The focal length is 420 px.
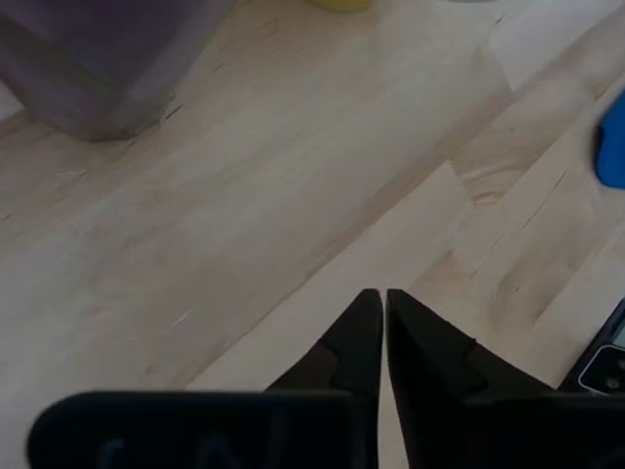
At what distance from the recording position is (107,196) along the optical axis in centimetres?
19.9

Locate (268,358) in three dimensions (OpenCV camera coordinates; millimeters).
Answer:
(-23, 66, 226)

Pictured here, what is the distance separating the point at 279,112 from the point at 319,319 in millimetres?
116

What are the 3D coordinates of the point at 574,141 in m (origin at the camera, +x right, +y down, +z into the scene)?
(0.209, -0.074, 0.319)

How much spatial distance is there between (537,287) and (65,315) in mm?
297

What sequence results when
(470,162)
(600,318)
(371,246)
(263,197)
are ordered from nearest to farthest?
(263,197), (371,246), (470,162), (600,318)

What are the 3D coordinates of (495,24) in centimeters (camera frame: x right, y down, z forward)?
(12.9, -14.9, 28.8)

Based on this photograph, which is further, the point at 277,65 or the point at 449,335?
the point at 277,65

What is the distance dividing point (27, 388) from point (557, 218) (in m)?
0.343

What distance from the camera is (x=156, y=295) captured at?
206mm

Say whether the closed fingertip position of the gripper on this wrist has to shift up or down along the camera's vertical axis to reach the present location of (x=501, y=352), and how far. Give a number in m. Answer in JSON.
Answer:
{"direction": "down", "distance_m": 0.063}

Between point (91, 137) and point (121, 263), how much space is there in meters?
0.058

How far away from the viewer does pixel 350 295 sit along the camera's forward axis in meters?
0.243

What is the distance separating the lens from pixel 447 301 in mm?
270

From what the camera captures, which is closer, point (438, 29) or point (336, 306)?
point (336, 306)

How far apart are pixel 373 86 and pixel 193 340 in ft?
0.571

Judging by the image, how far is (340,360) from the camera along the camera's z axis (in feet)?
0.219

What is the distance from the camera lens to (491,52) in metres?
0.287

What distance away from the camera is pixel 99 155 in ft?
0.650

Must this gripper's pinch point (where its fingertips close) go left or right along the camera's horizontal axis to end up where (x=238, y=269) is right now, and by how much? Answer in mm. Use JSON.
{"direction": "left", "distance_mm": 56}

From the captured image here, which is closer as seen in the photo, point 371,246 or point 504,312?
point 371,246

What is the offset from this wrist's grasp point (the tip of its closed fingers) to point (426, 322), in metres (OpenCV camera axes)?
(0.004, -0.003, -0.027)

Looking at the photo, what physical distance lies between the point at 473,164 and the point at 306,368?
0.250 m

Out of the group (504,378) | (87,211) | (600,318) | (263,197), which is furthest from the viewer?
(600,318)

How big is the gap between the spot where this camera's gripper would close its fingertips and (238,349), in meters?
0.131

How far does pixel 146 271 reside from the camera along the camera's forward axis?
0.205m

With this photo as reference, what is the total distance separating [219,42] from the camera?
0.218 metres
